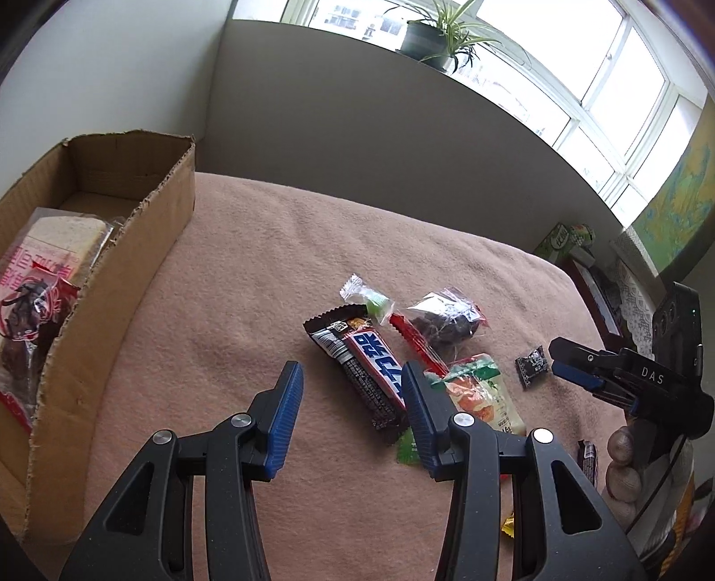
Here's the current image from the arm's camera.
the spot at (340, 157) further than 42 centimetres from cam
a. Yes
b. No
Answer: a
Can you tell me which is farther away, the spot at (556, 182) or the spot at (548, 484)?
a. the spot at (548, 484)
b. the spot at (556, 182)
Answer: b
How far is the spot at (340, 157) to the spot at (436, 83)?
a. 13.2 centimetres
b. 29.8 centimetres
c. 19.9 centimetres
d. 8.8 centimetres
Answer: b
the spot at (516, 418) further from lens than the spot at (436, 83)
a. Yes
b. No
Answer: b
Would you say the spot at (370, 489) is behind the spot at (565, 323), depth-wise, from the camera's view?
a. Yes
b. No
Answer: b
